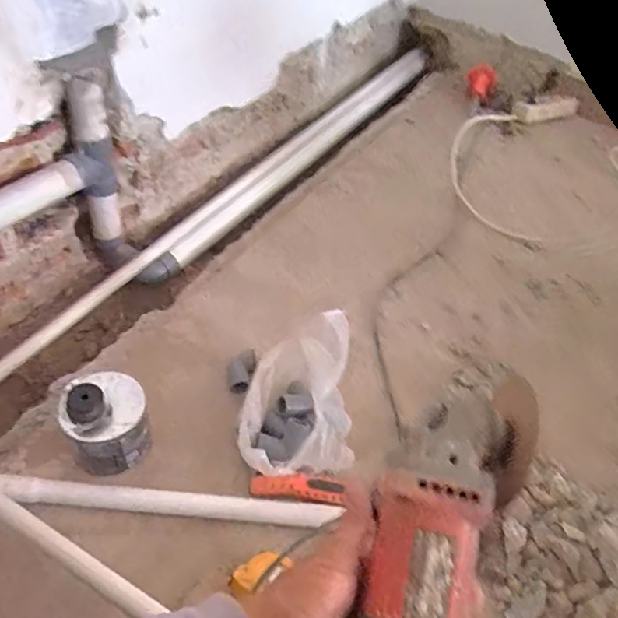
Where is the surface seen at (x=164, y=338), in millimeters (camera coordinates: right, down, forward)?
(-223, 45, 815)

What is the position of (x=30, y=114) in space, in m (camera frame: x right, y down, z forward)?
(-0.373, -0.261, 0.707)

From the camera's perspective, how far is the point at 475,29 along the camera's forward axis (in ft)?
5.405

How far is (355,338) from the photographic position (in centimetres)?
86.8

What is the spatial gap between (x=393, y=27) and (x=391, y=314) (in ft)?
3.685

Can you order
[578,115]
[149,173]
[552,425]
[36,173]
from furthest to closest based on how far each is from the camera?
1. [578,115]
2. [149,173]
3. [552,425]
4. [36,173]

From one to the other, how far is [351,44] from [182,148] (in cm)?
71.9

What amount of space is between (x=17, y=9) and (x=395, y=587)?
0.732 m

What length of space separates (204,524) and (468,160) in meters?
1.070

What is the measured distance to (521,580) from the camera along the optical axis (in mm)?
616

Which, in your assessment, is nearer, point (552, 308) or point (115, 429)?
point (115, 429)

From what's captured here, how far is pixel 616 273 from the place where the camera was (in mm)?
1104

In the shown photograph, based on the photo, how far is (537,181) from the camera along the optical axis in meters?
1.281

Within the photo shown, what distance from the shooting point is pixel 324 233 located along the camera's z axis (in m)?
1.049

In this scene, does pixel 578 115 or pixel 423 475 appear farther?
pixel 578 115

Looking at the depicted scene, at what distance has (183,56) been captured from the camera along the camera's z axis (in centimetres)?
91.3

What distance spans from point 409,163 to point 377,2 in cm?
52.7

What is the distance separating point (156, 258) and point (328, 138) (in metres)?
0.626

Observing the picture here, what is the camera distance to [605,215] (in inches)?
47.19

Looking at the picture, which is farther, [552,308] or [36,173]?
[552,308]

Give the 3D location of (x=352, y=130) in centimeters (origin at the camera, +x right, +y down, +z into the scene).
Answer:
(11.7, -48.3, 142.5)

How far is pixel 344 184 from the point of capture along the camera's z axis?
1.165m

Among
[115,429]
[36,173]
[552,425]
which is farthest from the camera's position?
[552,425]
